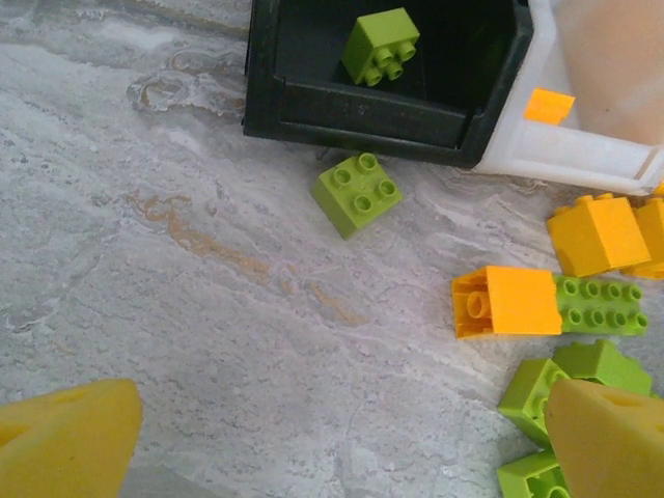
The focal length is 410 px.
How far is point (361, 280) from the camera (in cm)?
20.5
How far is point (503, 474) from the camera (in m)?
0.187
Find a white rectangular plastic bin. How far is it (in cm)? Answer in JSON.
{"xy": [596, 51], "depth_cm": 27.8}
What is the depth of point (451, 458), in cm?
19.1
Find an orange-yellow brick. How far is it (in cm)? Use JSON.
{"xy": [499, 300], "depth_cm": 18.8}
